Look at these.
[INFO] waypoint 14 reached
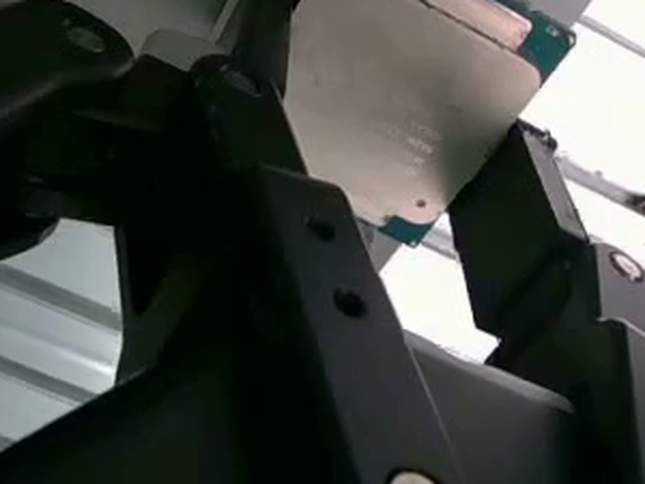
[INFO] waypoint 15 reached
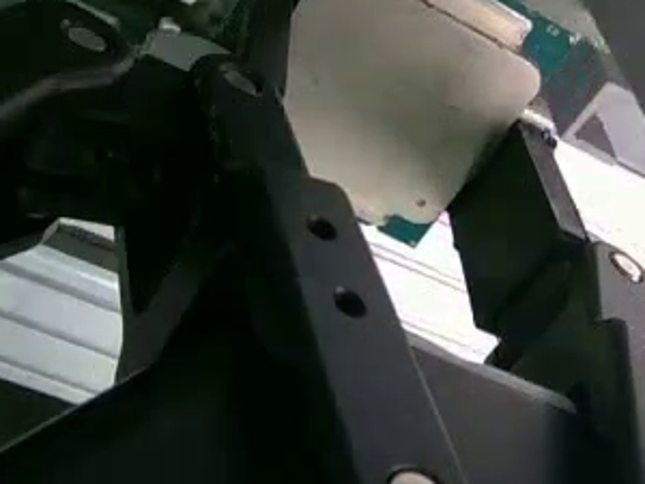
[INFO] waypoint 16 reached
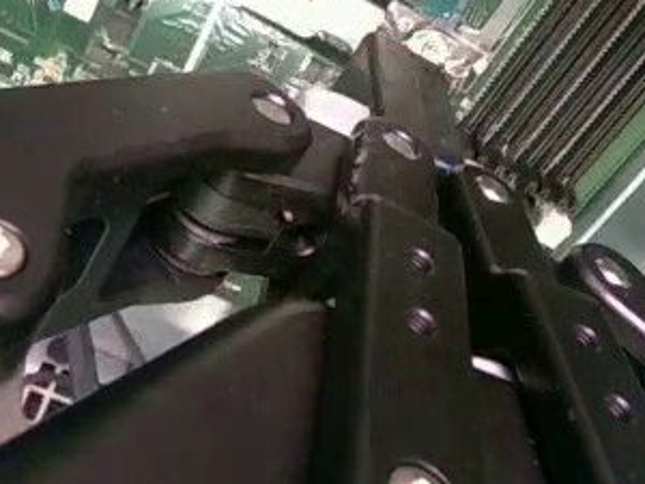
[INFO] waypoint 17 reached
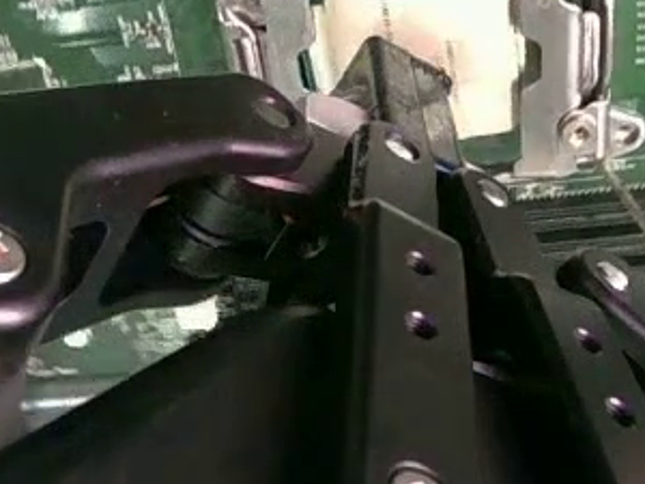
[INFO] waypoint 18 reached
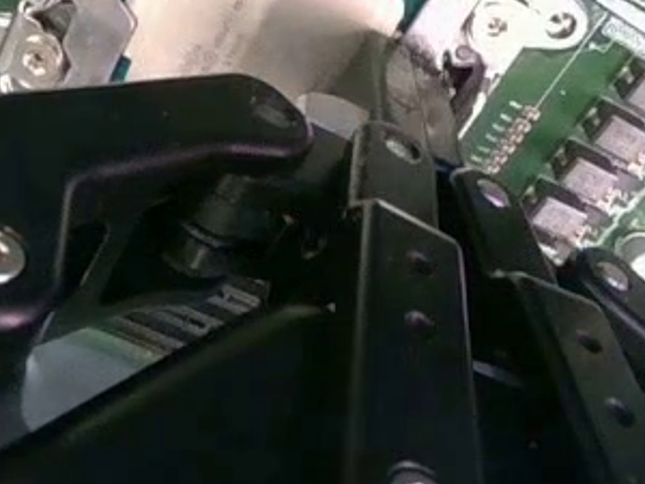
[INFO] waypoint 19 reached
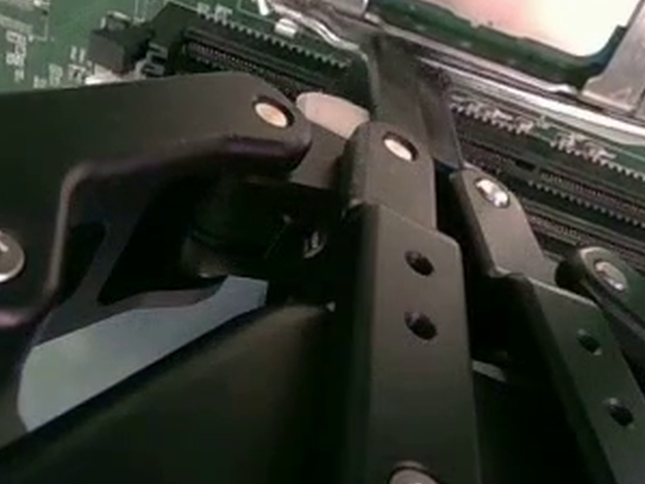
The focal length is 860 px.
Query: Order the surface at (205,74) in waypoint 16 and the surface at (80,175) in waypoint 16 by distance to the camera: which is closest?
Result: The surface at (80,175) in waypoint 16.
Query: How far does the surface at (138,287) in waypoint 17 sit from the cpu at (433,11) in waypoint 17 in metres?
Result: 0.097 metres.
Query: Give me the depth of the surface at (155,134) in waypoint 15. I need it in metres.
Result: 0.106 metres.
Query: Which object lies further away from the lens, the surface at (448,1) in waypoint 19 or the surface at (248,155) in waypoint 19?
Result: The surface at (448,1) in waypoint 19.
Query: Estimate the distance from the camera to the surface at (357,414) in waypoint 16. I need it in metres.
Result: 0.073 metres.
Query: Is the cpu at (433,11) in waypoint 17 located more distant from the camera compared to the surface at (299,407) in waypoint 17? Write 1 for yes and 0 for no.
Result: 1
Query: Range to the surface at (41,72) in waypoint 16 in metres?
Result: 0.230 metres.
